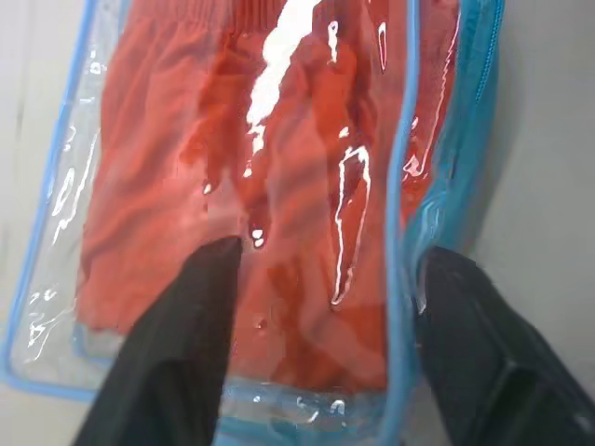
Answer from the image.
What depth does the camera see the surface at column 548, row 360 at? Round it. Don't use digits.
six centimetres
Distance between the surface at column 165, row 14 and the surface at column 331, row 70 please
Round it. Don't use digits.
eight centimetres
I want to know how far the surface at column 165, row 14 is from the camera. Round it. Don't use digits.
fifteen centimetres
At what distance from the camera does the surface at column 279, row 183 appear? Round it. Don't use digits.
twelve centimetres
